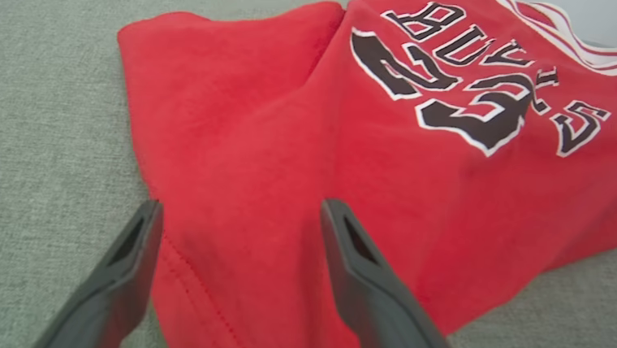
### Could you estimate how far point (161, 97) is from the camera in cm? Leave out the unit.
17.6

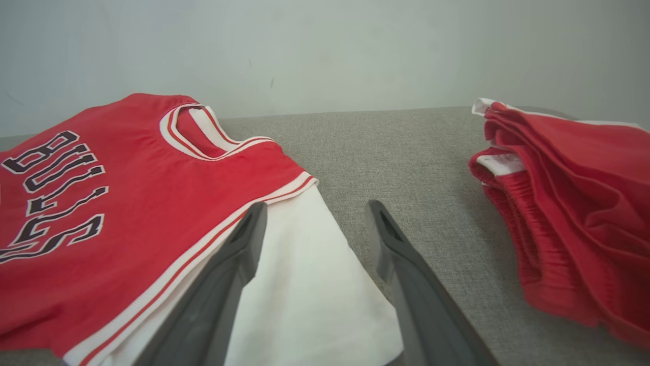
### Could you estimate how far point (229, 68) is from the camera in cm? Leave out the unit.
43.4

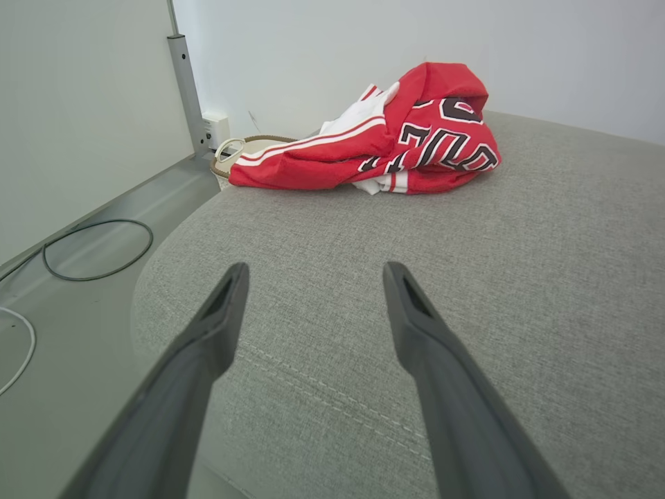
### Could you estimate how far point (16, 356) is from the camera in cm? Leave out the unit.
52.5

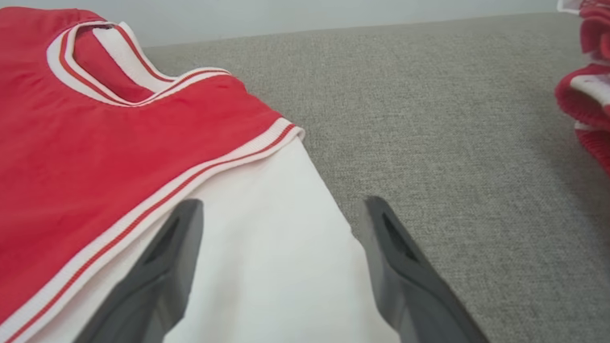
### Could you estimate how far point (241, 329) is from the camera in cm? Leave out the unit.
12.7

